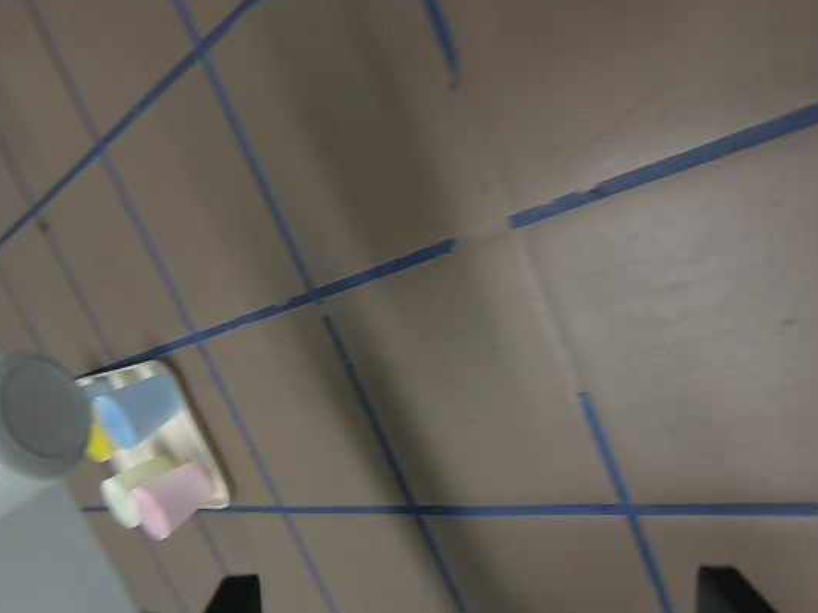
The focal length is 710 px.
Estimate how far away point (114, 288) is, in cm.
91.6
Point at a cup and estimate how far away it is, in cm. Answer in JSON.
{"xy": [167, 498], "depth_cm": 91.4}
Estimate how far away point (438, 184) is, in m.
0.529
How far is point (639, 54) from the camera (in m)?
0.403
